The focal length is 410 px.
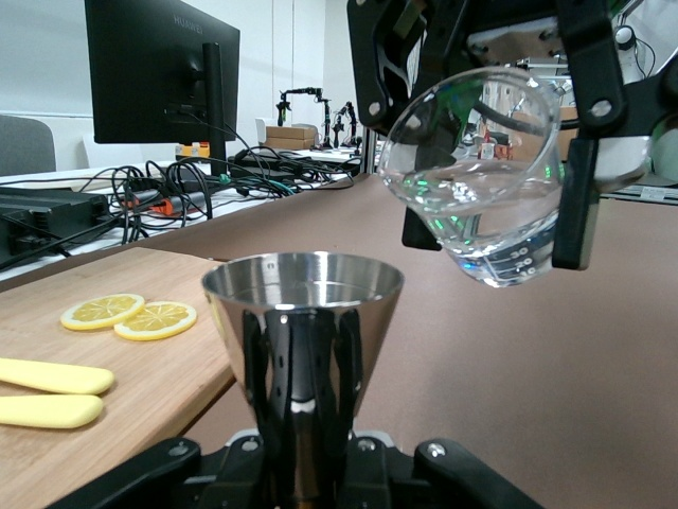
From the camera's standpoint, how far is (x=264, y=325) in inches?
3.07

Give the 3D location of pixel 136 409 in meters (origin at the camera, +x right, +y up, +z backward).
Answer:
(-0.113, -0.083, -0.223)

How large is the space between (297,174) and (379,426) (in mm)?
1035

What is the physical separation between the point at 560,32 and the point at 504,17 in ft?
0.09

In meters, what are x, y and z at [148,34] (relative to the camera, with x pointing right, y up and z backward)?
(-0.403, 0.467, -0.846)

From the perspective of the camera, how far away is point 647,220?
36.10 inches

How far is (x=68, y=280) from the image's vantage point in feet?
1.27

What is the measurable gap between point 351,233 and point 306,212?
165 mm

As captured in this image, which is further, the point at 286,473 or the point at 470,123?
the point at 470,123

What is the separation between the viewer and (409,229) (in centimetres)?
21.5

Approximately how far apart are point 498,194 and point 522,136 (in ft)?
0.07

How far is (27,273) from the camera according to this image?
0.43 m

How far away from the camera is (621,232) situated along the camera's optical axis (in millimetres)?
784

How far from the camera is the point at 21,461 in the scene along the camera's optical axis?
18.7 cm

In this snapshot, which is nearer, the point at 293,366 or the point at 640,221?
the point at 293,366

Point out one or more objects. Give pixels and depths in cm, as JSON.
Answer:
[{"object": "jigger", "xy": [302, 318], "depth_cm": 7.7}, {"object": "cup", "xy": [477, 176], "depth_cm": 15.0}]

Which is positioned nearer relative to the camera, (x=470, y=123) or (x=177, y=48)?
(x=470, y=123)

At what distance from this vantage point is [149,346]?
28.2 cm
